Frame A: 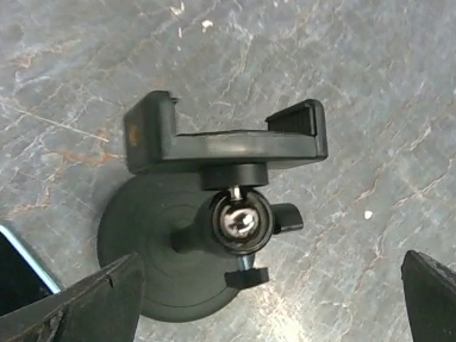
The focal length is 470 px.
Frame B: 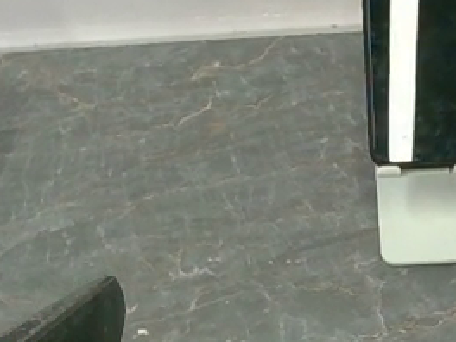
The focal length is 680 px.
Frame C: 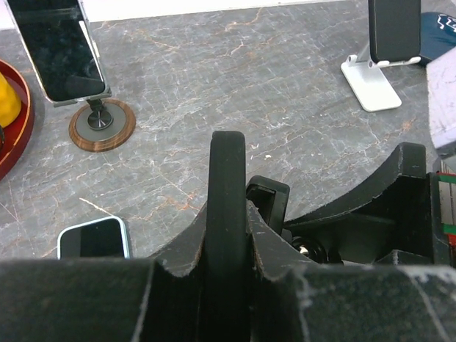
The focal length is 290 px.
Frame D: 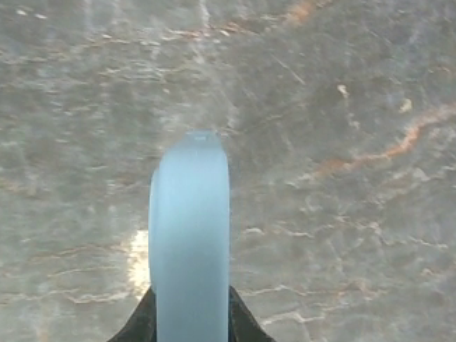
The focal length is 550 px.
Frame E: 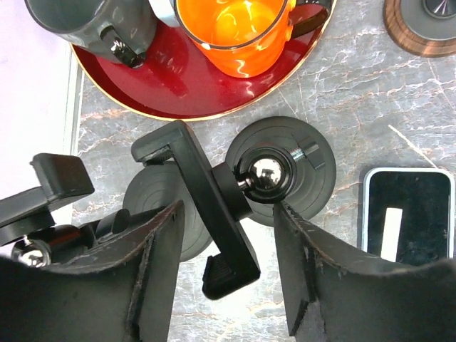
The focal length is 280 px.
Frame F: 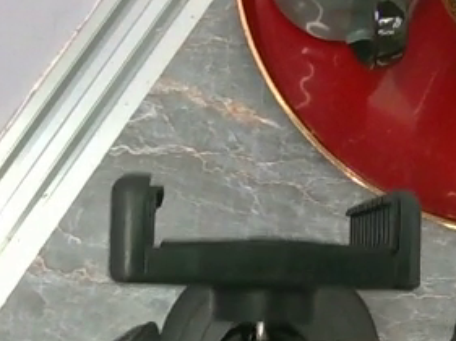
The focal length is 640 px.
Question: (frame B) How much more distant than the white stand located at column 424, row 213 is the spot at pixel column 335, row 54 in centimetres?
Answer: 16.9 centimetres.

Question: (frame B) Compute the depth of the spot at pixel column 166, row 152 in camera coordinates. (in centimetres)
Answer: I'd estimate 61.4 centimetres.

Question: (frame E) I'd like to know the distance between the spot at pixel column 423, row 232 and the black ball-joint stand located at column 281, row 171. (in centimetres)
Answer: Around 21.1 centimetres.

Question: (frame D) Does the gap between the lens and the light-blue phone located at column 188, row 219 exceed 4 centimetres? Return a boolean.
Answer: True

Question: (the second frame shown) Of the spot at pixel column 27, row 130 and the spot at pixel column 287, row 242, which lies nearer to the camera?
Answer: The spot at pixel column 287, row 242 is closer to the camera.

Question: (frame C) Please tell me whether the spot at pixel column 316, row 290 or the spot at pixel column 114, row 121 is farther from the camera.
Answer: That's the spot at pixel column 114, row 121.

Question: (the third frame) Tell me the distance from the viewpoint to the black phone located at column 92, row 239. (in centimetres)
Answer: The camera is 33.4 centimetres from the black phone located at column 92, row 239.

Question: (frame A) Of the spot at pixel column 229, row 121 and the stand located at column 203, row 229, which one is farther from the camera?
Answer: The spot at pixel column 229, row 121, by depth.

